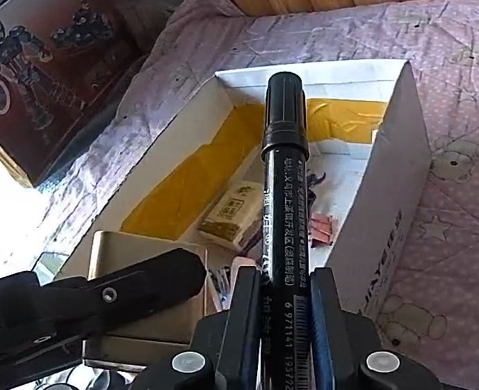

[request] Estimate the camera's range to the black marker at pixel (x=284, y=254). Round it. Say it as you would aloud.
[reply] Twelve centimetres.
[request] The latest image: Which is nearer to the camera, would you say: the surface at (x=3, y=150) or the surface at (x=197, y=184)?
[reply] The surface at (x=197, y=184).
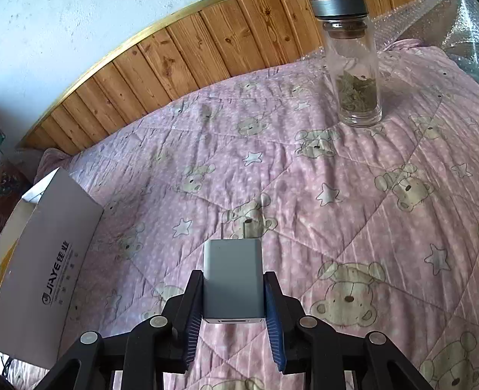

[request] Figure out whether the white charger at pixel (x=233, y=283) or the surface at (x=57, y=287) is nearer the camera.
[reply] The white charger at pixel (x=233, y=283).
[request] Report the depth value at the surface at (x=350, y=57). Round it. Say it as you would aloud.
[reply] Twenty-three centimetres.
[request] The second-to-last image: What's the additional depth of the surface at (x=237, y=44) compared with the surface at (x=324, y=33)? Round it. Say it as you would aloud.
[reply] Thirteen centimetres.
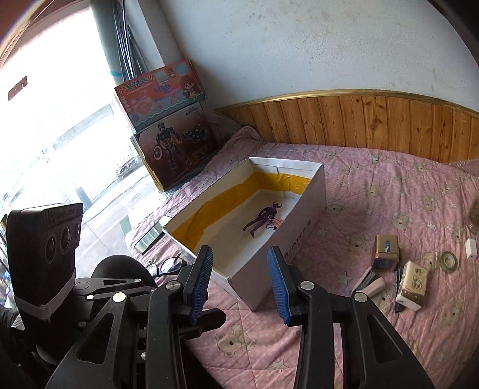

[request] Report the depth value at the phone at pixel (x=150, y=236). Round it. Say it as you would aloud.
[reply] Fifty-nine centimetres.
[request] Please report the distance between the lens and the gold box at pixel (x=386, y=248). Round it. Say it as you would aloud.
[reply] Twenty-three centimetres.
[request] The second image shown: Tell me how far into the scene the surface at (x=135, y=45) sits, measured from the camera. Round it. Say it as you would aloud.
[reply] Forty-eight centimetres.
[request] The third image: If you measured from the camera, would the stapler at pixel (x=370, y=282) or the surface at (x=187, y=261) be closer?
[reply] The stapler at pixel (x=370, y=282).
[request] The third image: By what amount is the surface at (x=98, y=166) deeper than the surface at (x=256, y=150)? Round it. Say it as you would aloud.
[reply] One hundred forty-four centimetres.
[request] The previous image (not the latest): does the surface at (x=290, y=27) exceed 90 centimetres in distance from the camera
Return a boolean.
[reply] False
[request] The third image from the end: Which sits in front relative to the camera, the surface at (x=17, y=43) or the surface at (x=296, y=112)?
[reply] The surface at (x=296, y=112).
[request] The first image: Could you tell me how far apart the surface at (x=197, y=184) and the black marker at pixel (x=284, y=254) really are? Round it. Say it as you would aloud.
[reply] Thirty-five centimetres.
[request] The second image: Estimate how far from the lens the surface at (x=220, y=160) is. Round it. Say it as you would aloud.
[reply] Thirty-four centimetres.
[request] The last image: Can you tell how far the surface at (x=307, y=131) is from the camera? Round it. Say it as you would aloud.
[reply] Seventy-two centimetres.
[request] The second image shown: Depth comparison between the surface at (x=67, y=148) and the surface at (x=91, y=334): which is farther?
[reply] The surface at (x=67, y=148).
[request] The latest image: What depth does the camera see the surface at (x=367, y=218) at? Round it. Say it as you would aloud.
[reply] Thirty-four centimetres.
